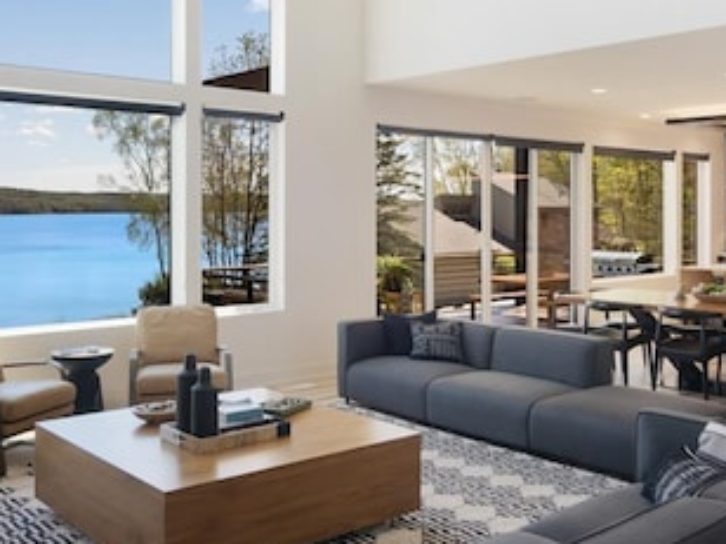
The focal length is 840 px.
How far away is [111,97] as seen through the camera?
6418 millimetres

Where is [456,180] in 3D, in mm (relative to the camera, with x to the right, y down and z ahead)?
(985, -980, 8903)

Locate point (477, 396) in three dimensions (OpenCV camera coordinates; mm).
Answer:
(729, 791, 5431)

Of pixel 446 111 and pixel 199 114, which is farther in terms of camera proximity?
pixel 446 111

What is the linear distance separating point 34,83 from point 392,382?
337cm

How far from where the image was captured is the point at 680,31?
556 cm

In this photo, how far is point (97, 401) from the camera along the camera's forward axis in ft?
18.8

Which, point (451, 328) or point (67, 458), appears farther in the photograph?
point (451, 328)

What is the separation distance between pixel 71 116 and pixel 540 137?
5.27 meters

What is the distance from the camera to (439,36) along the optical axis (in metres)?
7.16

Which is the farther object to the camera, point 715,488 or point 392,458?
point 392,458

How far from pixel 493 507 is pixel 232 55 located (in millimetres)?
4592

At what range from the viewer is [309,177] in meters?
7.62

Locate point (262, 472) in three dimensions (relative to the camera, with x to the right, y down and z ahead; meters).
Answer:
(-0.42, 0.84, 3.59)

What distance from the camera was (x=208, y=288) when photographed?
7179 mm

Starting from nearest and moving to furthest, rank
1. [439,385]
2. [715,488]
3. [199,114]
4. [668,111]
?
[715,488]
[439,385]
[199,114]
[668,111]

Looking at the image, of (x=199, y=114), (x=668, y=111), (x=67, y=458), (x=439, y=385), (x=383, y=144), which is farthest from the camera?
(x=668, y=111)

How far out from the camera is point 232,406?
4468 mm

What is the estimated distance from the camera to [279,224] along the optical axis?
749cm

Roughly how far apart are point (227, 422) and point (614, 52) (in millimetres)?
4061

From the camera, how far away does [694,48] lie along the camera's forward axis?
19.9ft

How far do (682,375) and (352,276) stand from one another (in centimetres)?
304

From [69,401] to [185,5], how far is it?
11.0ft
